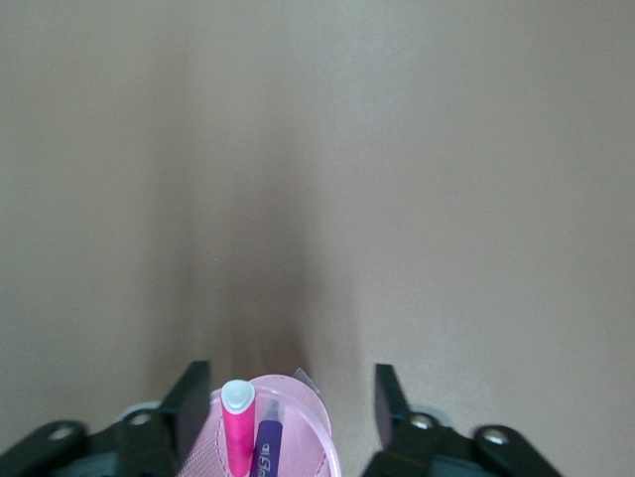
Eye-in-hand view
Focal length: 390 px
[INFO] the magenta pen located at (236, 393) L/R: left
